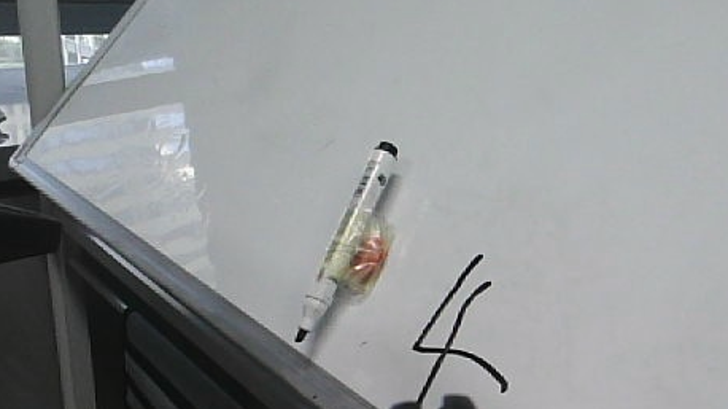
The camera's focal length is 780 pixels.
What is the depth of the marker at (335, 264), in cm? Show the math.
True span: about 13.1 cm
Edges: (300, 341), (391, 143)
Span in pixels = sqrt((391 - 300)^2 + (341 - 143)^2) = 218 px
Depth = focal length * true span / span in pixels = 780 * 13.1 / 218 = 46.9 cm
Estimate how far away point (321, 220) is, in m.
0.51
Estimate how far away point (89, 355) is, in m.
0.97
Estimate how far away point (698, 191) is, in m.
0.36
